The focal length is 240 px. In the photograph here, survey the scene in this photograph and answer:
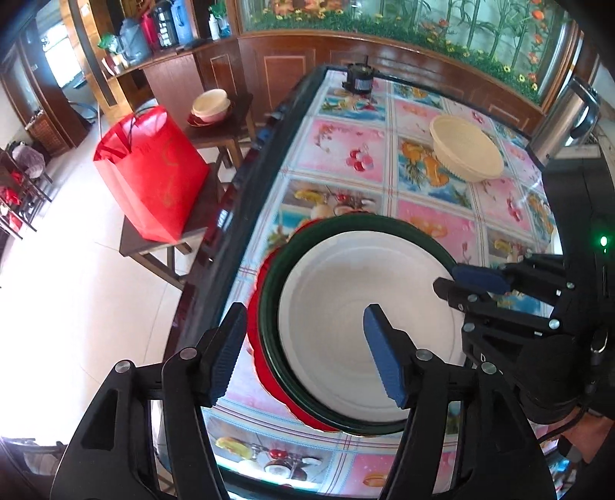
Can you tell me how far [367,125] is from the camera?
350mm

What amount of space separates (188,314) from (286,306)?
13.6cm

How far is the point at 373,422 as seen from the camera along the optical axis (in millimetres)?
115

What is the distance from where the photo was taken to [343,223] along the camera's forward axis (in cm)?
18.9

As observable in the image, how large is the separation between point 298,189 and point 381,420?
259 mm

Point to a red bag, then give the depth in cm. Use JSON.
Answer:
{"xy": [153, 173], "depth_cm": 38.5}

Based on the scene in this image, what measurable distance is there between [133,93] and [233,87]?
0.897 m

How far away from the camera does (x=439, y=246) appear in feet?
0.603

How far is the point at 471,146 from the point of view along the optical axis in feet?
1.039

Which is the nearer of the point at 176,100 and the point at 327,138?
the point at 327,138

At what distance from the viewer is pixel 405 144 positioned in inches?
13.01

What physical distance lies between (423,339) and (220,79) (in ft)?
4.642

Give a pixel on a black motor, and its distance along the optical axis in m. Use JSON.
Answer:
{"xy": [359, 77], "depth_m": 0.366}

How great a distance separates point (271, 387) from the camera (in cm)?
15.4

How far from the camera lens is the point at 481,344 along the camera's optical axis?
0.288 ft

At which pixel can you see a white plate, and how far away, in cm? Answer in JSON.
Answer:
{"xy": [346, 307], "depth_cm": 18.3}

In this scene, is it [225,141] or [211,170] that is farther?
[225,141]

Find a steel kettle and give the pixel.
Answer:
[565, 119]

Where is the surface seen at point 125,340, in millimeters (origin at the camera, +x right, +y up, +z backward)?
(-878, -433, -851)

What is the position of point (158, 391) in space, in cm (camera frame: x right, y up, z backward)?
(-5.1, -4.9, -6.1)

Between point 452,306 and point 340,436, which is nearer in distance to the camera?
point 452,306

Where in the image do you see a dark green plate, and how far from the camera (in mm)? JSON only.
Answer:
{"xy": [268, 303], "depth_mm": 152}

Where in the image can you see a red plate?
(255,327)
